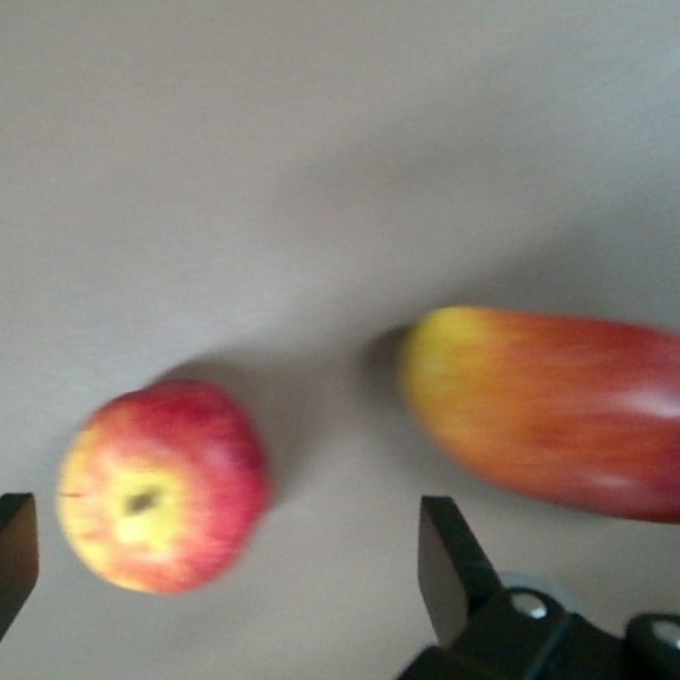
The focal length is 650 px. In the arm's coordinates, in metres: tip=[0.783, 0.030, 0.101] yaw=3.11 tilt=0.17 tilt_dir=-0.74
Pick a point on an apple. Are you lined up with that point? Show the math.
Apple: at (168, 488)
Spot straight below the gripper: (259, 473)
Gap right in the picture ~ -0.027 m
Gap up in the picture ~ -0.002 m
Picture right, in the arm's axes = (cos(yaw), sin(yaw)) = (cos(3.11), sin(3.11)) = (-1.000, 0.032)
Picture up, in the arm's axes = (-sin(yaw), cos(yaw)) = (-0.032, -1.000)
Move = gap right * picture right + gap up * picture up = -0.027 * (-1.000, 0.032) + (-0.002) * (-0.032, -1.000) = (0.027, 0.001) m
Target = tip + move = (0.783, 0.030) + (0.027, 0.001) = (0.810, 0.031) m
Length of the move = sqrt(0.027**2 + 0.001**2) = 0.027 m
Lined up (within 0.02 m)? 0.027 >= 0.02, so no
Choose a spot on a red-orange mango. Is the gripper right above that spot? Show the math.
Red-orange mango: at (588, 412)
Spot straight below the gripper: (259, 473)
Gap right in the picture ~ 0.104 m
Gap up in the picture ~ 0.021 m
Picture right, in the arm's axes = (cos(yaw), sin(yaw)) = (cos(3.11), sin(3.11)) = (-1.000, 0.032)
Picture up, in the arm's axes = (-sin(yaw), cos(yaw)) = (-0.032, -1.000)
Move = gap right * picture right + gap up * picture up = 0.104 * (-1.000, 0.032) + 0.021 * (-0.032, -1.000) = (-0.105, -0.018) m
Target = tip + move = (0.783, 0.030) + (-0.105, -0.018) = (0.678, 0.012) m
Length of the move = sqrt((-0.105)**2 + (-0.018)**2) = 0.107 m
Lined up (within 0.02 m)? 0.107 >= 0.02, so no
